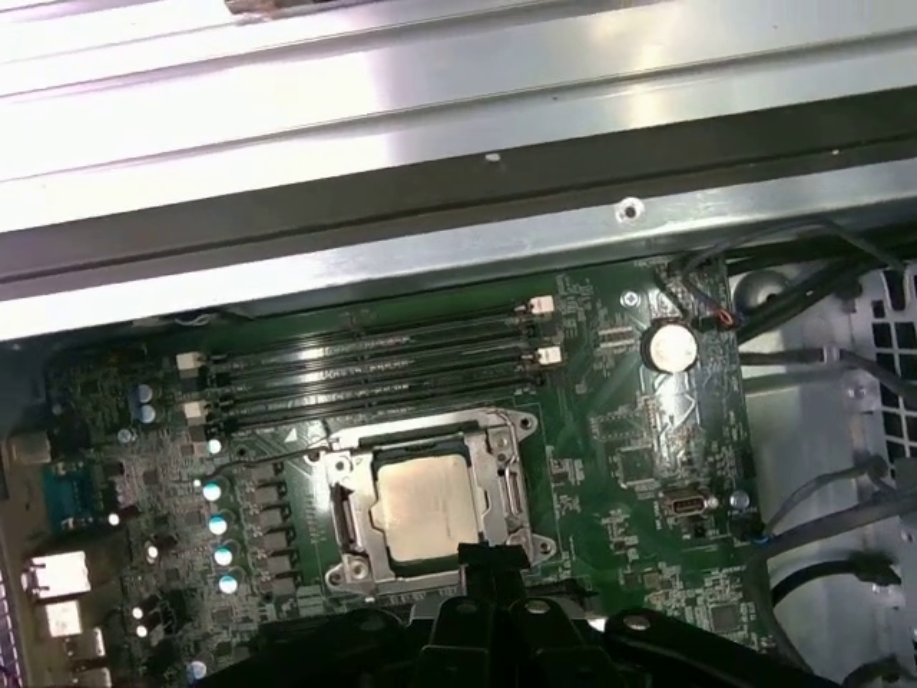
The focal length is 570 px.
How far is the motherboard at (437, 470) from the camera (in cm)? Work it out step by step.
Actual span ~ 30.8 cm
Endpoints: (43, 496), (748, 451)
Span in the image = sqrt((748 - 43)**2 + (496 - 451)**2) = 706 px
Depth = focal length * actual span / span in the image = 570 * 30.8 / 706 = 24.9 cm
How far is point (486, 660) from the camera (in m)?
0.093
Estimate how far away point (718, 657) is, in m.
0.096
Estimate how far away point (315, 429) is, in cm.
25.2
